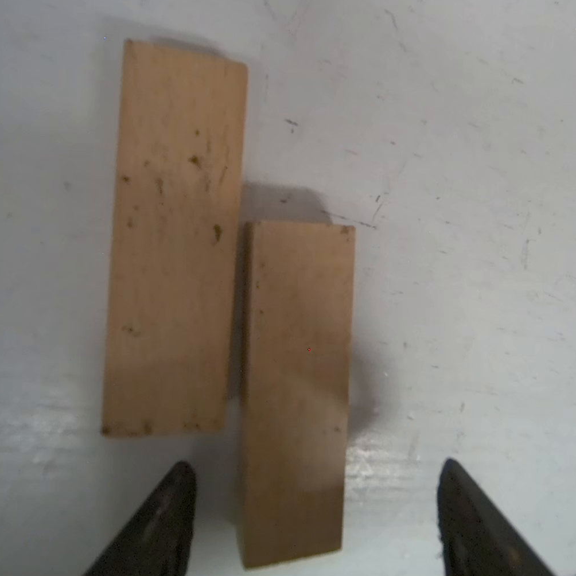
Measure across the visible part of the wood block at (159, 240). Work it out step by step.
Real span ≈ 2.4 cm
Edge pixels: (112, 238), (236, 245)
Apparent span = √((236 - 112)² + (245 - 238)²) = 124 px
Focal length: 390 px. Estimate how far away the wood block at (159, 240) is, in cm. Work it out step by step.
Distance from the camera = focal length · real span / apparent span = 390 · 2.4 / 124 = 7.5 cm
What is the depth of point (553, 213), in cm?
12.7
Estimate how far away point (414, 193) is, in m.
0.11
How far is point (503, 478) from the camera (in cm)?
12.7
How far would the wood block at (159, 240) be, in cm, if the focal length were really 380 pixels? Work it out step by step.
Distance from the camera = focal length · real span / apparent span = 380 · 2.4 / 124 = 7.4 cm
